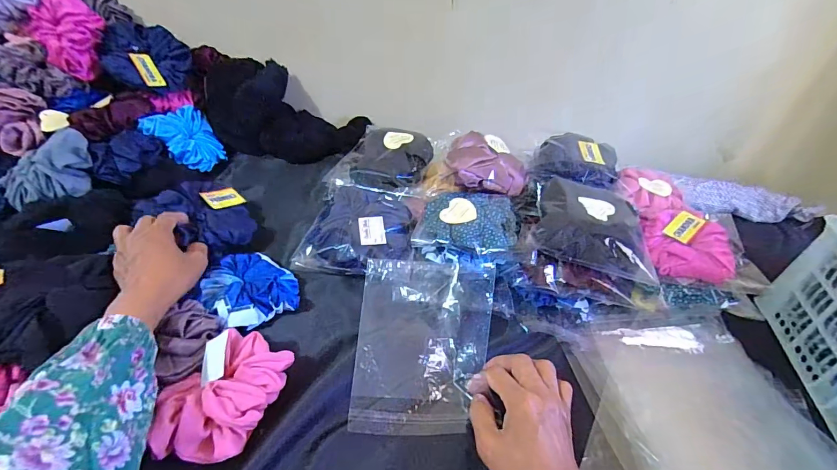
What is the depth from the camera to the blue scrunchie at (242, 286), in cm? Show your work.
Edges: (197, 290), (300, 290)
True size across the line of sight ~ 11.9 cm
Size in the image = 300 - 197 = 103 px
Focal length ~ 400 px
Distance = focal length * true size / size in the image = 400 * 11.9 / 103 = 46.2 cm
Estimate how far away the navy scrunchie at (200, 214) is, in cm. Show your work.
Edges: (157, 194), (251, 241)
True size across the line of sight ~ 14.0 cm
Size in the image = sqrt((251 - 157)**2 + (241 - 194)**2) = 105 px
Distance = focal length * true size / size in the image = 400 * 14.0 / 105 = 53.3 cm
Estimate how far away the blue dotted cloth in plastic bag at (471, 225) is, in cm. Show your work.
Edges: (416, 225), (517, 234)
True size across the line of sight ~ 13.0 cm
Size in the image = sqrt((517 - 416)**2 + (234 - 225)**2) = 101 px
Distance = focal length * true size / size in the image = 400 * 13.0 / 101 = 51.5 cm
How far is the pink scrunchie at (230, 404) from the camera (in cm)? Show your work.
Edges: (259, 333), (177, 456)
True size across the line of sight ~ 13.3 cm
Size in the image = sqrt((259 - 177)**2 + (456 - 333)**2) = 148 px
Distance = focal length * true size / size in the image = 400 * 13.3 / 148 = 35.9 cm
